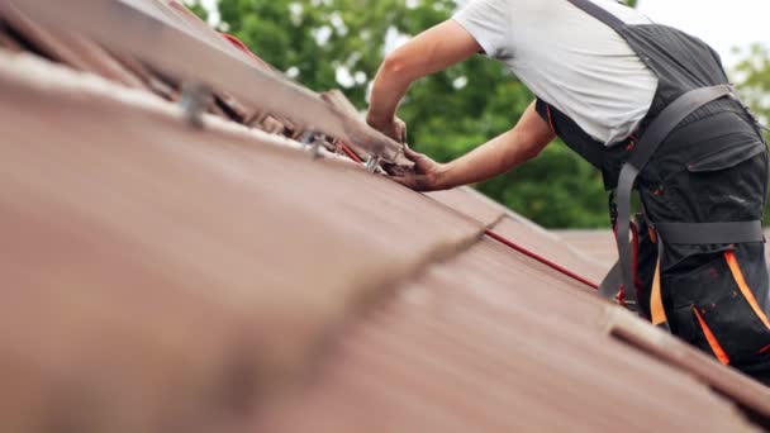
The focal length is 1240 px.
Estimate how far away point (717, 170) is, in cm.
293.1
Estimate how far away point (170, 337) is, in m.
1.459
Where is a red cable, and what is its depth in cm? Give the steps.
Position in the image: (502, 238)
Endpoints: (340, 147), (598, 289)
Size in the image = sqrt((598 - 340)^2 + (289 - 147)^2) = 294 px
Actual size: about 81.6 cm
Distance = focal length * actual size / size in the image = 1240 * 81.6 / 294 = 344.2 cm
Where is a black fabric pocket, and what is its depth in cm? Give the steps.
Position in the image: (728, 153)
Endpoints: (688, 170), (760, 142)
Size in the image = sqrt((760 - 688)^2 + (170 - 142)^2) = 77 px
Actual size: about 18.5 cm
Distance = focal length * actual size / size in the image = 1240 * 18.5 / 77 = 297.9 cm
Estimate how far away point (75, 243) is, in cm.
151.2
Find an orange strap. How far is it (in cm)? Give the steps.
Position in the image: (745, 286)
Endpoints: (726, 251), (768, 328)
Size in the image = sqrt((768 - 726)^2 + (328 - 251)^2) = 88 px
Actual size: about 20.8 cm
Distance = focal length * actual size / size in the image = 1240 * 20.8 / 88 = 293.1 cm
